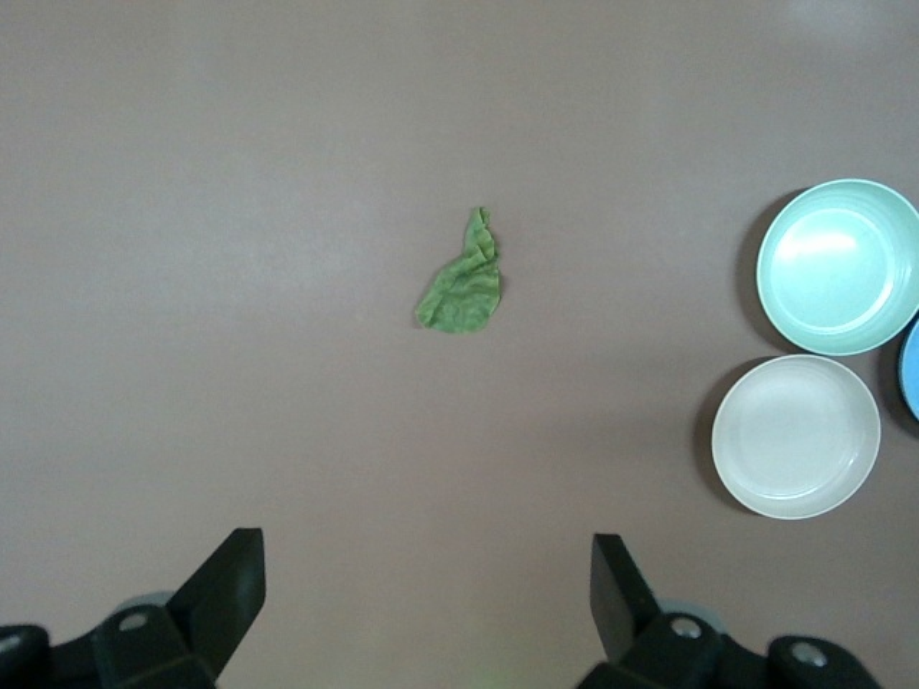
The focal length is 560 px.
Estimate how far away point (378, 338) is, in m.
0.66
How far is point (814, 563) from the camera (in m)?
0.69
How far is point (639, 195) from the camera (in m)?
0.64
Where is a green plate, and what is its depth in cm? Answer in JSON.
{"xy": [840, 267], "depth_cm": 64.4}
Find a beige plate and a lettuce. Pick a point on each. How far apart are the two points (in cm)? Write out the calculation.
Beige plate: at (797, 435), depth ≈ 66.4 cm
Lettuce: at (463, 286), depth ≈ 64.3 cm
Offset in the image plane ≈ 43.9 cm
Depth offset = 66.4 − 64.3 = 2.1 cm
Total distance = √(offset in the image plane² + depth offset²) = √(43.9² + 2.1²) = 44.0 cm
